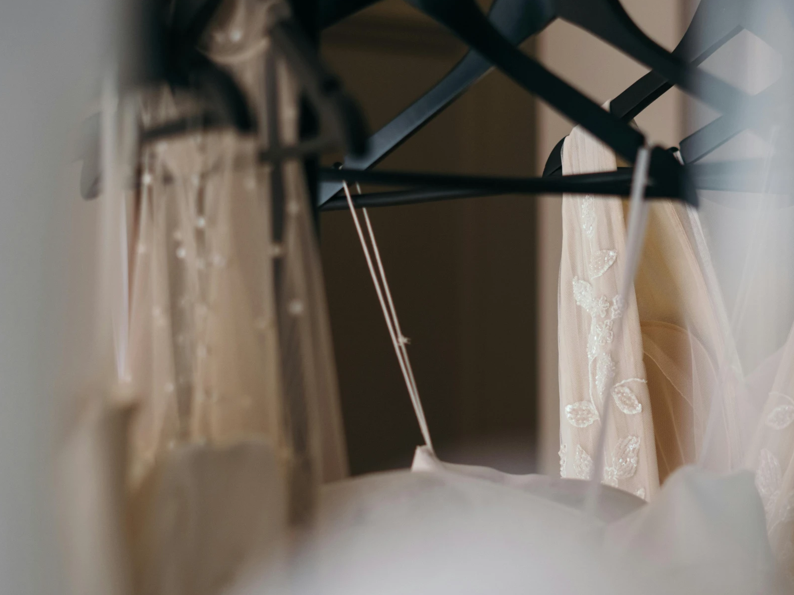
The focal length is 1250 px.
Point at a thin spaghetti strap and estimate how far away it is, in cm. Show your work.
Location: (625, 286)
Endpoints: (591, 514), (647, 146)
Apparent size = √((647 − 591)² + (514 − 146)²) = 372 px
Actual size ≈ 25.9 cm
Depth = focal length × actual size / apparent size = 1250 × 25.9 / 372 = 87.0 cm
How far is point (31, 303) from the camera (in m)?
0.803
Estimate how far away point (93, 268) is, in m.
0.827
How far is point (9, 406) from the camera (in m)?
0.784
